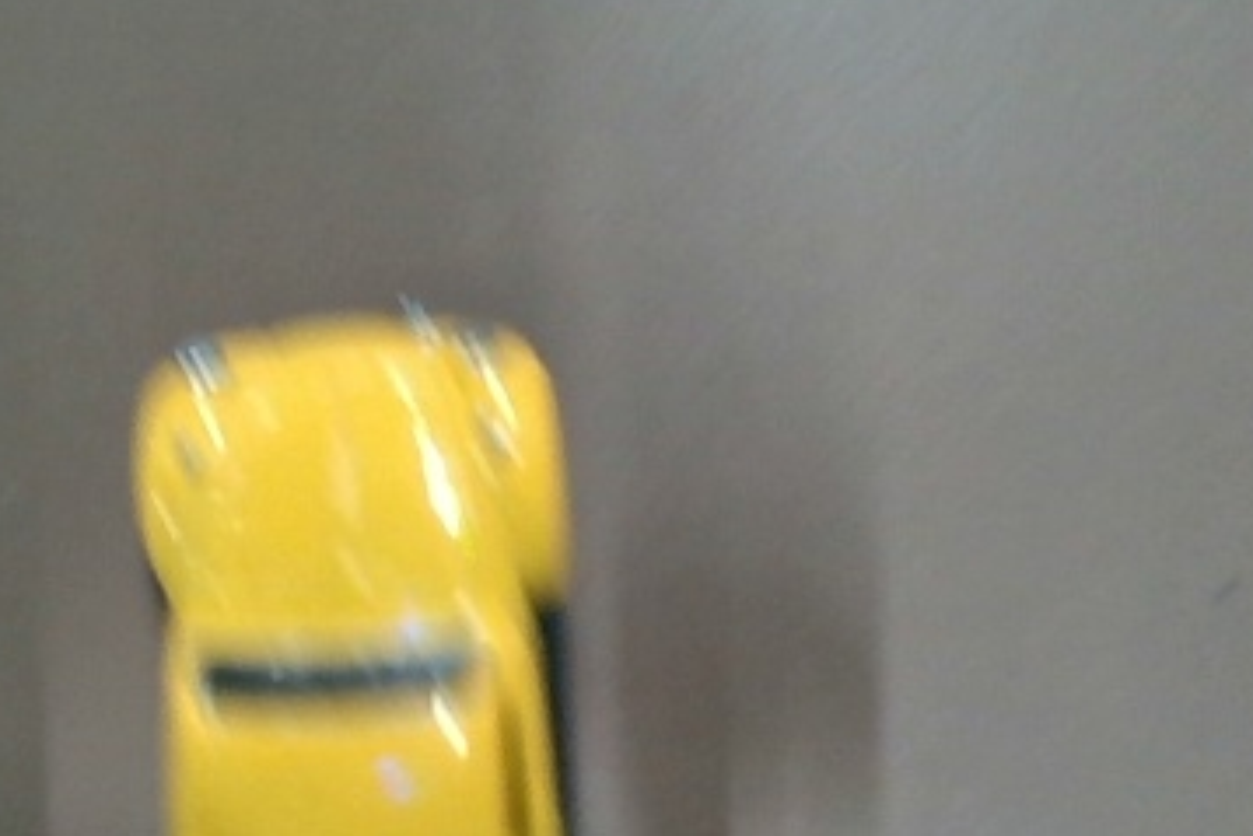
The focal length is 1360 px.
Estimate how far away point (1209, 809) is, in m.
0.157
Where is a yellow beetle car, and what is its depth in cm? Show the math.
Position in the image: (351, 477)
Edges: (168, 806), (563, 780)
Span in the image = √((563 − 168)² + (806 − 780)²) = 396 px
Actual span ≈ 3.8 cm
Depth = focal length × actual span ÷ span in the image = 1360 × 3.8 ÷ 396 = 13.1 cm
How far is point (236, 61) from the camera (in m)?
0.163
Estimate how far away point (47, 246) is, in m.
0.164
